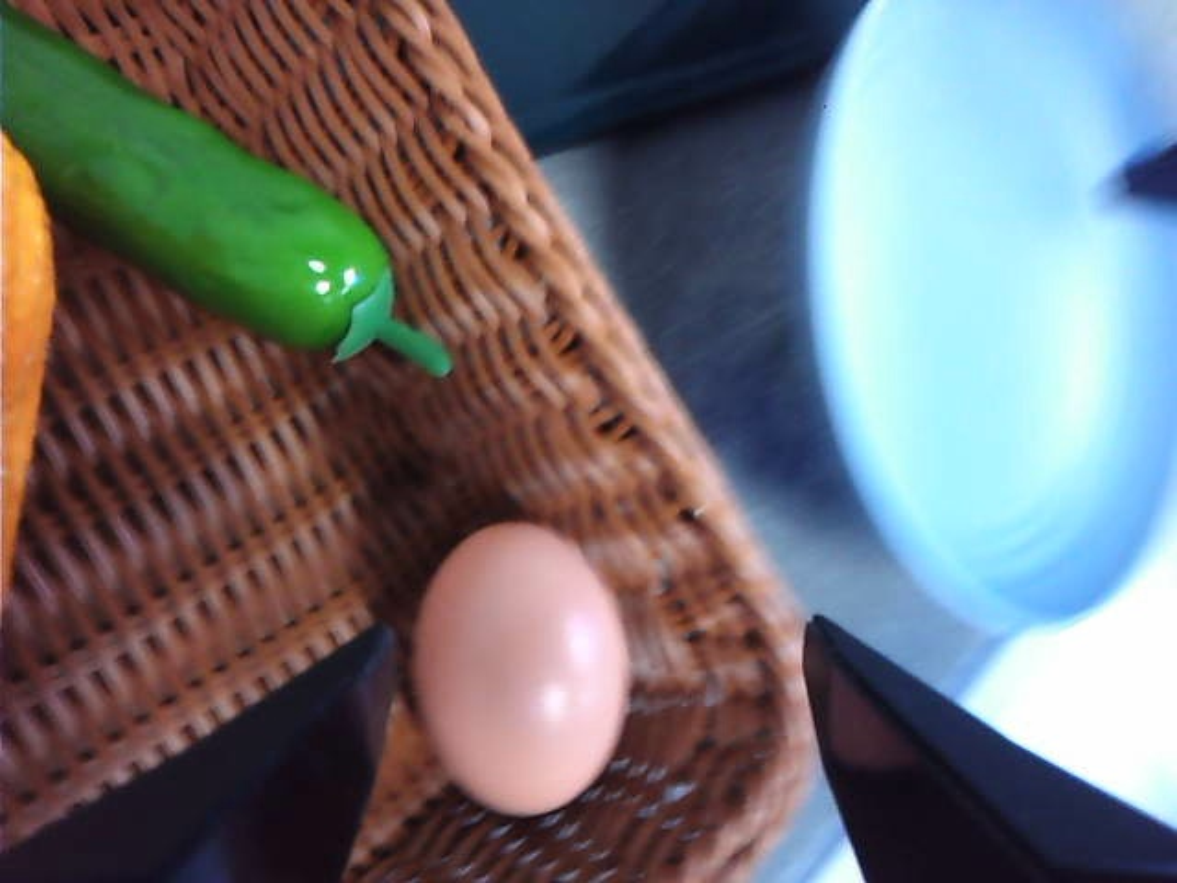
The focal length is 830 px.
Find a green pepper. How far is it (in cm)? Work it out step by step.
Location: (186, 195)
Edge pixels: (166, 284), (245, 152)
Size in the image = √((245 - 166)² + (284 - 152)²) = 154 px
Actual size ≈ 3.0 cm
Depth = focal length × actual size / size in the image = 830 × 3.0 / 154 = 16.2 cm
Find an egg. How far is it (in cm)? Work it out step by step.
Location: (519, 666)
Edge pixels: (520, 523), (520, 815)
Size in the image = 815 - 523 = 292 px
Actual size ≈ 5.8 cm
Depth = focal length × actual size / size in the image = 830 × 5.8 / 292 = 16.5 cm
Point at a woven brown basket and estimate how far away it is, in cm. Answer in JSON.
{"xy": [554, 350], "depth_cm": 17.6}
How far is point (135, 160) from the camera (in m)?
0.155
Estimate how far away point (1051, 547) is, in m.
0.310
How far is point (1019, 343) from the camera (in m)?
0.315
